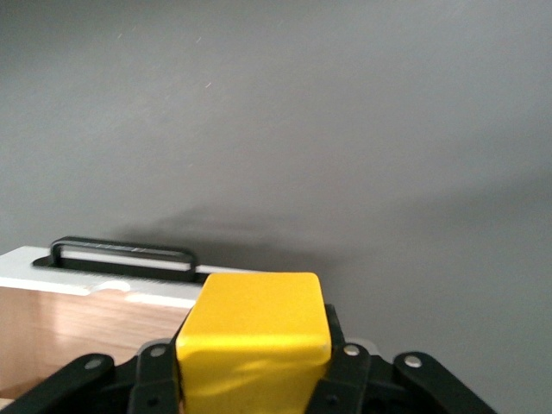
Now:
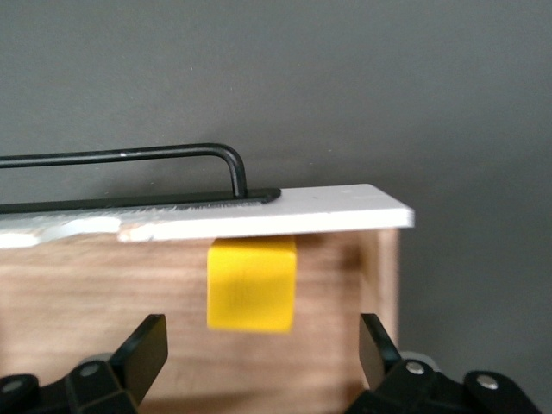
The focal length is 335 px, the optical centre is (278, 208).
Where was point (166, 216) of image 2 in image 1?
[152, 287]
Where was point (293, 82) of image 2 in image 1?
[255, 183]
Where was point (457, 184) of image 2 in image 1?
[360, 263]
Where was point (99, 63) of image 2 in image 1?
[131, 154]
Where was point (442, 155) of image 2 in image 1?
[351, 243]
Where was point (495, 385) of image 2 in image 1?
on the gripper
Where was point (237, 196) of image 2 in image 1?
[189, 280]
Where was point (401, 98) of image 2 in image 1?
[326, 203]
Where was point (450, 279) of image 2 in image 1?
[351, 324]
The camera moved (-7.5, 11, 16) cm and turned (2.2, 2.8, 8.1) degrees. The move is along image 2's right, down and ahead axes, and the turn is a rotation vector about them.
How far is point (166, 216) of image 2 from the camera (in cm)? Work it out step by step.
Same point in image 1: (152, 287)
Lens distortion: small
Without the rotation = (152, 287) rotated by (-2.2, -2.8, -8.1) degrees = (145, 321)
Disparity in y = 321 − 216 = 105 px
Pixels from centre = 321 − 208 = 113 px
Depth = (focal length × move down − pixels from centre × move ahead) ÷ disparity = (335 × 11 − 113 × 16) ÷ 105 = (3685 − 1808) ÷ 105 = 1877 ÷ 105 = 17.9 cm
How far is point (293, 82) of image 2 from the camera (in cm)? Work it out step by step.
Same point in image 1: (255, 183)
Lens distortion: small
Without the rotation = (255, 183) rotated by (-2.2, -2.8, -8.1) degrees = (236, 200)
Disparity in y = 200 − 82 = 118 px
Pixels from centre = 200 − 208 = -8 px
Depth = (focal length × move down − pixels from centre × move ahead) ÷ disparity = (335 × 11 − (-8) × 16) ÷ 118 = (3685 − (-128)) ÷ 118 = 3813 ÷ 118 = 32.3 cm
